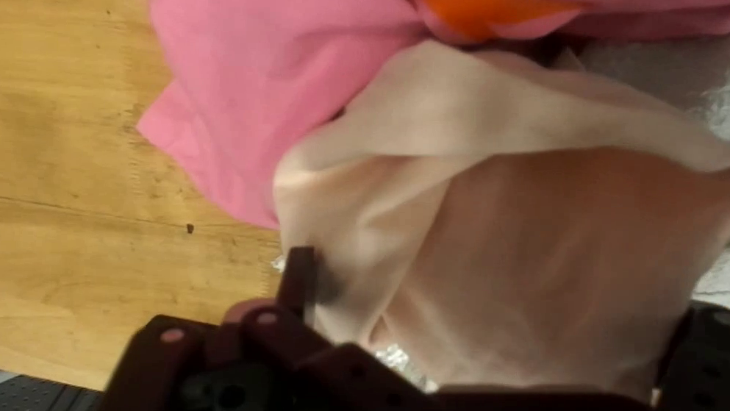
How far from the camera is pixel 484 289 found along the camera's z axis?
0.461 ft

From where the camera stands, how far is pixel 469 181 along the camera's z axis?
0.144m

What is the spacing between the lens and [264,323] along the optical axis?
0.113 meters

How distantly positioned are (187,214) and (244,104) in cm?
14.6

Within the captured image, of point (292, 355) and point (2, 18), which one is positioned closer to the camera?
point (292, 355)

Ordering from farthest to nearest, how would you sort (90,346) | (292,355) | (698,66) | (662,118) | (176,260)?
(90,346) → (176,260) → (698,66) → (662,118) → (292,355)

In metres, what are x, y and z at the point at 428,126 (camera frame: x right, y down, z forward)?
(0.016, -0.020, 0.137)

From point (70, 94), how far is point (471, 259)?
268 millimetres

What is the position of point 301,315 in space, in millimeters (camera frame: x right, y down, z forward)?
(-15, 25, 126)

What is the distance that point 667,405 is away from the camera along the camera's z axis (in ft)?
0.275

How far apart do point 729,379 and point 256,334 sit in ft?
0.278

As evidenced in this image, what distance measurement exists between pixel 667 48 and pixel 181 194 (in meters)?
0.257

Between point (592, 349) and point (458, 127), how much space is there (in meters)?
0.061

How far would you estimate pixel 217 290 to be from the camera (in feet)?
1.121

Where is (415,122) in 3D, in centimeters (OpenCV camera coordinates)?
(1.3, -2.2, 13.9)

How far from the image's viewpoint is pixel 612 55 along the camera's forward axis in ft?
0.549

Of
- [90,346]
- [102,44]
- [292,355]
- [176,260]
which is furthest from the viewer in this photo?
[90,346]

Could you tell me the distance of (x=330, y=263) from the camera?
0.502ft

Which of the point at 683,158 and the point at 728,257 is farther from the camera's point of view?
the point at 728,257

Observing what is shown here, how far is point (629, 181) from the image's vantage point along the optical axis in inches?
5.17

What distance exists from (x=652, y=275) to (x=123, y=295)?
12.96 inches

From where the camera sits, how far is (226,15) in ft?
0.597

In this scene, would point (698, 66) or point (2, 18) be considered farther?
point (2, 18)
